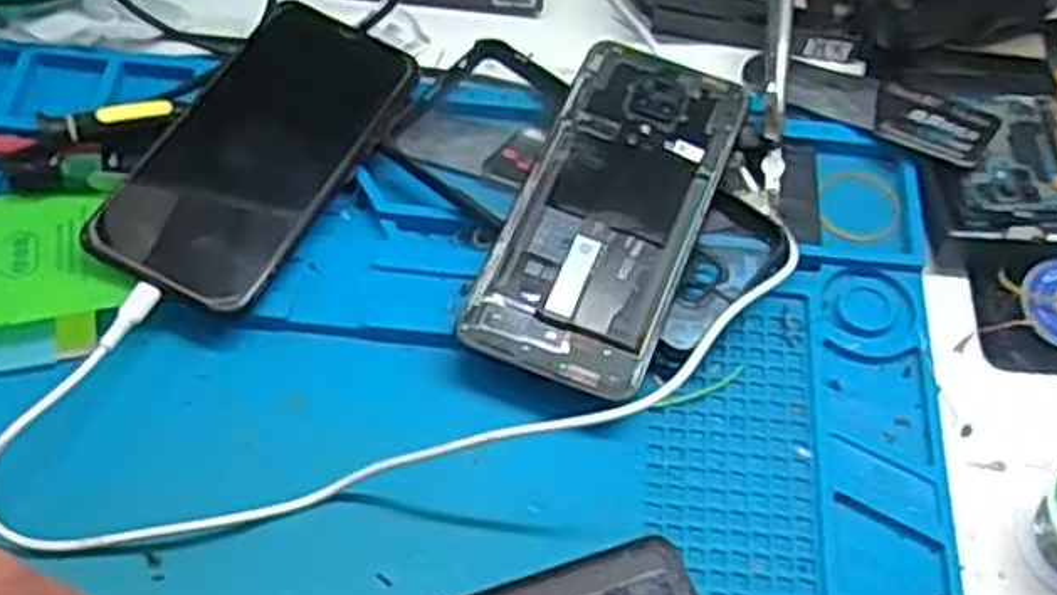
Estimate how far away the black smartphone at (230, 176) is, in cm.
44.0
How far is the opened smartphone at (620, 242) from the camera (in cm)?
42.7
